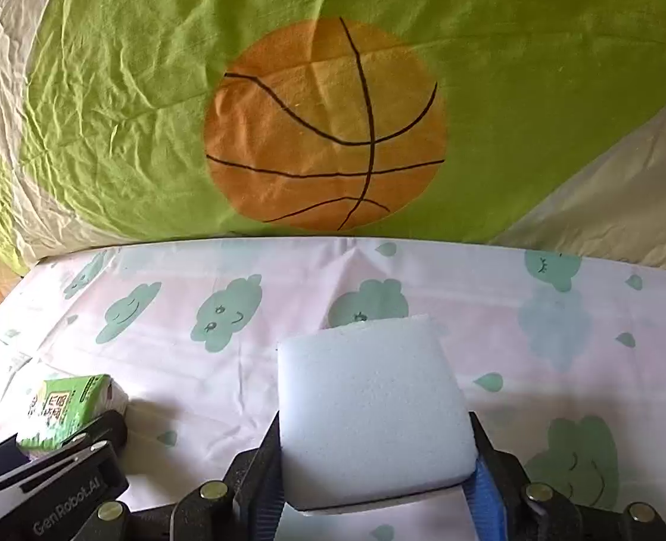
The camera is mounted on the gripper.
<question>What's the spatial distance between the surface at (128, 92) and the surface at (406, 480)?</question>
<answer>0.259 m</answer>
<question>Which of the surface at (307, 238) and the surface at (128, 92) is at the front, depth-wise?</question>
<answer>the surface at (128, 92)</answer>
<question>Measure how far the surface at (162, 355) and the surface at (622, 308) are from each other.</question>
<answer>0.286 m</answer>
<question>Give the depth of the surface at (451, 62) relative to the camera.</question>
<answer>0.153 m</answer>
<question>Can you tell how far the surface at (162, 355) is from the camera?</question>
<answer>0.206 m</answer>
